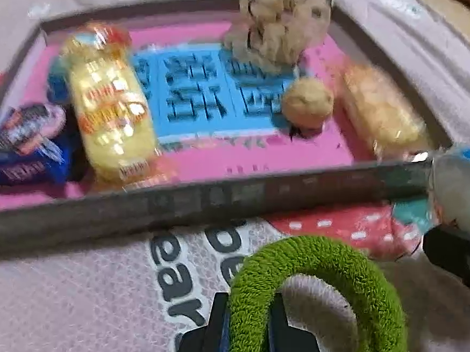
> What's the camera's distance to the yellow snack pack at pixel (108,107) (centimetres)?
16.0 centimetres.
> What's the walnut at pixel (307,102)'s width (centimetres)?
3.1 centimetres.
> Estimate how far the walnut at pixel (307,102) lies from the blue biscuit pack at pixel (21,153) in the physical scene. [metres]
0.174 metres.
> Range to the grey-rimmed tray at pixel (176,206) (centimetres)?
15.8 centimetres.
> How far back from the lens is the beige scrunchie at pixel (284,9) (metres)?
0.235 metres.
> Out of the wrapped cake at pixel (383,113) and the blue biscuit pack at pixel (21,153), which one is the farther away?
The wrapped cake.
